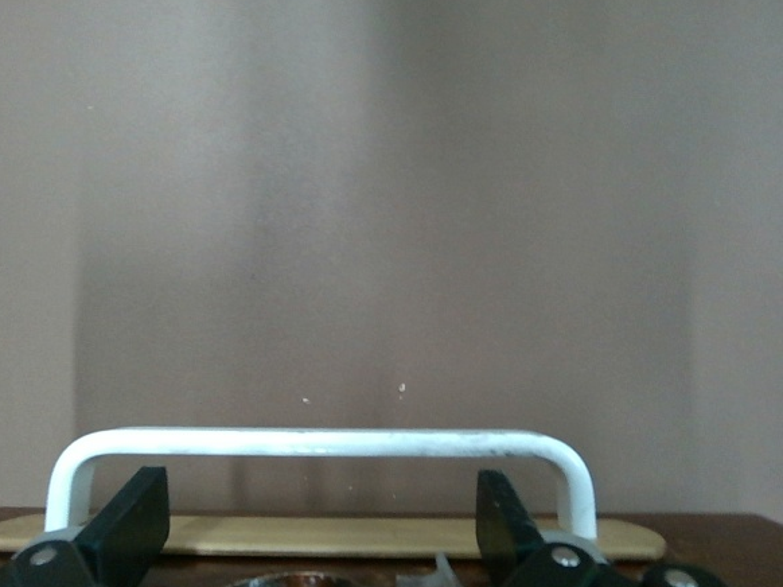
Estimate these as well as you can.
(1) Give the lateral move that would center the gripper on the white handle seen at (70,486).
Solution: 7.9 centimeters to the left
